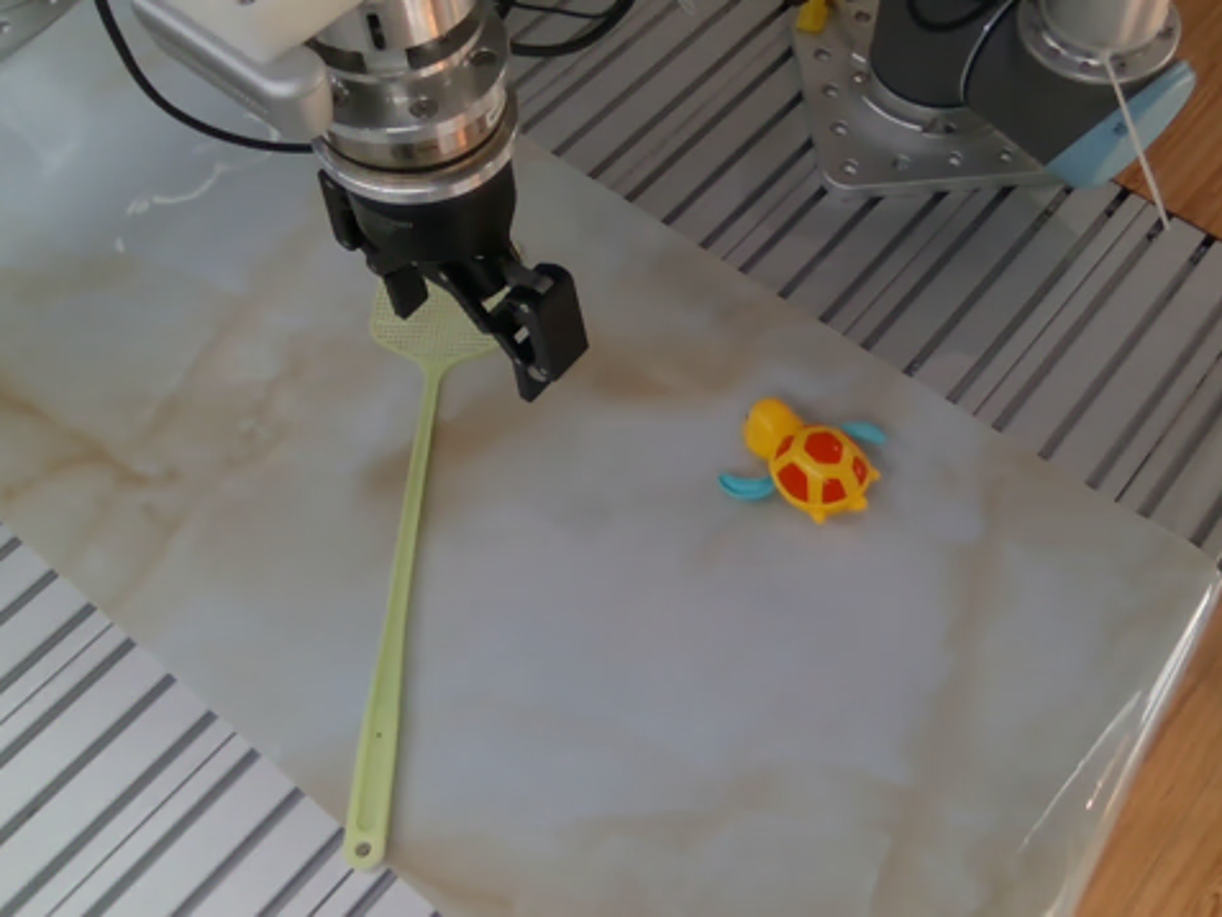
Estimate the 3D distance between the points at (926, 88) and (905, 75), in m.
0.02
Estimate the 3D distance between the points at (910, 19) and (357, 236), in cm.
52.3
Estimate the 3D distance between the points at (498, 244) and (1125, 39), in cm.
49.8
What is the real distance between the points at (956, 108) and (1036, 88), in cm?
13.5
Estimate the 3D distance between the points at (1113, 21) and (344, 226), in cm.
52.3
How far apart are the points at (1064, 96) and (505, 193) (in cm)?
49.5
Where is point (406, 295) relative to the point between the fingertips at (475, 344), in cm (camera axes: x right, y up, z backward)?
-3.8, 2.7, 0.1
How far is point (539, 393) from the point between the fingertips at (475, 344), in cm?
5.6
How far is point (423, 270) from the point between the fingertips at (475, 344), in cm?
6.9
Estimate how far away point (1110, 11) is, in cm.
78.4
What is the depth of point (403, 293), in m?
0.65
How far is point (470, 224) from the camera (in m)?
0.52
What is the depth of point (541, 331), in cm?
55.3
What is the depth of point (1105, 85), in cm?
83.1
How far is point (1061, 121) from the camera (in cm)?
87.1
